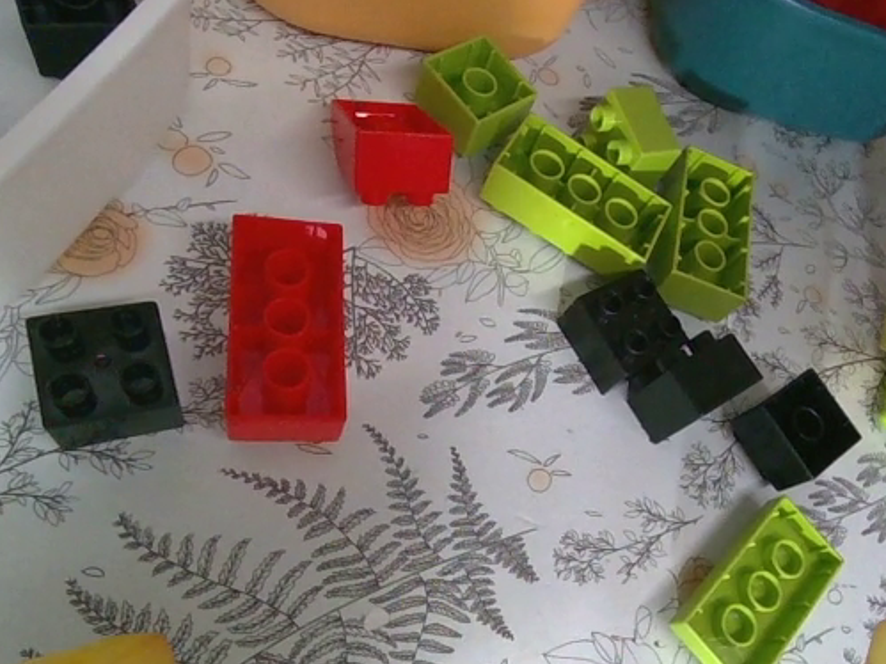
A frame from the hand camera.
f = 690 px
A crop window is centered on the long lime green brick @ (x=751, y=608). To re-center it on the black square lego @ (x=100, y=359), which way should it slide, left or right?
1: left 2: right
1
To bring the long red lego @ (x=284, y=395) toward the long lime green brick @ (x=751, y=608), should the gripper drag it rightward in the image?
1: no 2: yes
2
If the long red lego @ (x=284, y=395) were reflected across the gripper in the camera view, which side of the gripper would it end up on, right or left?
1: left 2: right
2
